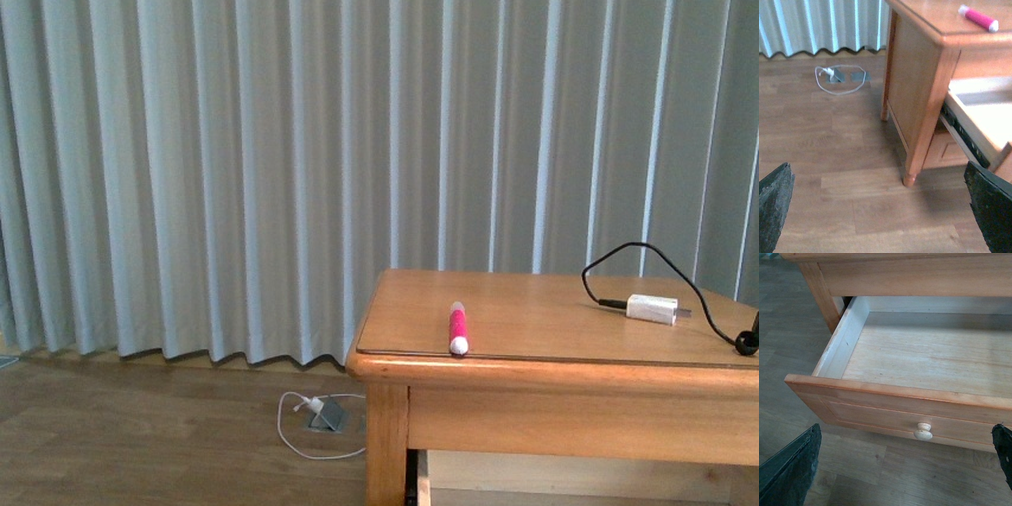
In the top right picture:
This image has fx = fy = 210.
> Robot: what's my move to the marker seen at x=978, y=17 in my own frame, on all axes? Reply in plain English.
The fingertips need to go 22.2 cm to the right, 5.3 cm up and 36.7 cm forward.
